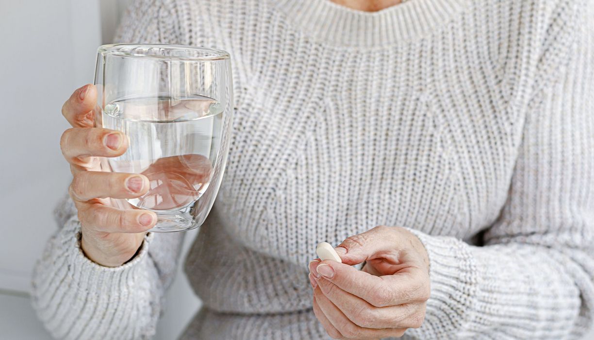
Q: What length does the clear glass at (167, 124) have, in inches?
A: about 4.6 inches
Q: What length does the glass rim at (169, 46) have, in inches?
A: about 3.3 inches
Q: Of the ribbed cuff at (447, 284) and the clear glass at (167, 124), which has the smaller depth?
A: the clear glass
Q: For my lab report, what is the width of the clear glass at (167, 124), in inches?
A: about 3.3 inches
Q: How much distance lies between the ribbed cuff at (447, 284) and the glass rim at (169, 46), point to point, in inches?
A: about 12.3 inches
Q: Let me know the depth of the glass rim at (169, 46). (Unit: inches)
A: about 21.9 inches
